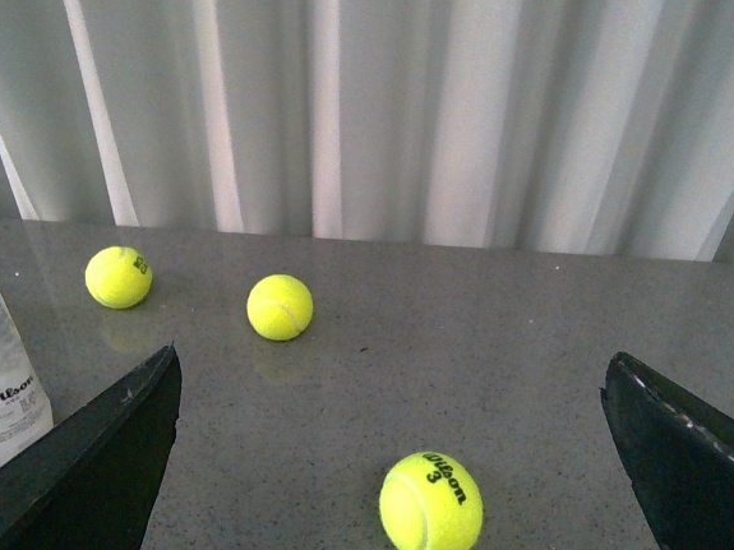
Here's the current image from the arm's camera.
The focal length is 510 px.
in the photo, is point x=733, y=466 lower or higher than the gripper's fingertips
In the photo, point x=733, y=466 appears lower than the gripper's fingertips.
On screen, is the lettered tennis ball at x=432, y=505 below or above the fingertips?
In the camera image, the lettered tennis ball at x=432, y=505 is below the fingertips.
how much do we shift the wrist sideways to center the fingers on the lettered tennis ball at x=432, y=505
That's 4.5 centimeters to the right.
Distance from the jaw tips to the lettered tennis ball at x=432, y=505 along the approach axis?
That'd be 11.0 centimeters.
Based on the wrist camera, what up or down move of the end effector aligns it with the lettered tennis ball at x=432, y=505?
Offset is 21.6 centimeters down.
